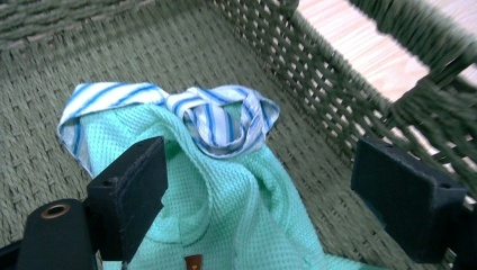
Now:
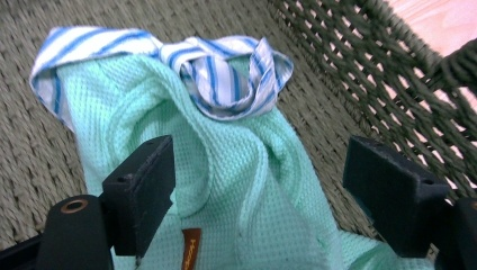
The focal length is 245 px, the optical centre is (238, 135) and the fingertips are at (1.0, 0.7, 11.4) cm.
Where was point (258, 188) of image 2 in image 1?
[250, 214]
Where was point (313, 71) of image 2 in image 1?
[297, 112]
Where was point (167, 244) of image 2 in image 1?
out of view
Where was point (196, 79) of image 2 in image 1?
[197, 123]
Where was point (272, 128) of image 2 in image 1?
[263, 163]
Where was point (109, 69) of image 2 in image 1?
[124, 116]
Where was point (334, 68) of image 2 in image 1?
[314, 109]
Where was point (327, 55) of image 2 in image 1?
[308, 99]
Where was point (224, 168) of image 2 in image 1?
[221, 198]
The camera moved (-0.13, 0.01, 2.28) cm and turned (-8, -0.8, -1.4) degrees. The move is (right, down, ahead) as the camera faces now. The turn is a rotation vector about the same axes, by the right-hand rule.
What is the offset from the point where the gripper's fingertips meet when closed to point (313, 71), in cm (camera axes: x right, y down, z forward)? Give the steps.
Same point in image 1: (297, 112)
Lens distortion: small
Without the rotation = (297, 112) rotated by (8, 0.8, 1.4) degrees = (303, 78)
Disparity in x = 303 − 313 = -10 px
Pixels from centre = 303 − 238 = 65 px
Depth = (focal length × move right − pixels from centre × move ahead) ÷ disparity = (245 × (-0.13) − 65 × 2.28) ÷ (-10) = (-31.85 − 148.2) ÷ (-10) = -180.05 ÷ (-10) = 18.0 cm
Right of the camera = (x − centre x) × depth ÷ focal length = (313 − 238) × 18.0 ÷ 245 = 5.5 cm
Down from the camera = (y − centre y) × depth ÷ focal length = (71 − 135) × 18.0 ÷ 245 = -4.7 cm
Offset = (right, down, depth) − fingertips = (5.5, -4.7, 18.0) − (1.0, 0.7, 11.4) = (4.5, -5.4, 6.6) cm
Is that point where the fingertips would close? no
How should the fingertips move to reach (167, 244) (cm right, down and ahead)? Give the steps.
Same point in image 1: out of view, so can't triangulate
Depth by eye ≈ 13.1 cm
Right of the camera = (x − centre x) × depth ÷ focal length = (167 − 238) × 13.1 ÷ 245 = -3.8 cm
Down from the camera = (y − centre y) × depth ÷ focal length = (244 − 135) × 13.1 ÷ 245 = 5.8 cm
Offset = (right, down, depth) − fingertips = (-3.8, 5.8, 13.1) − (1.0, 0.7, 11.4) = (-4.8, 5.1, 1.7) cm
Is that point where the fingertips would close? no
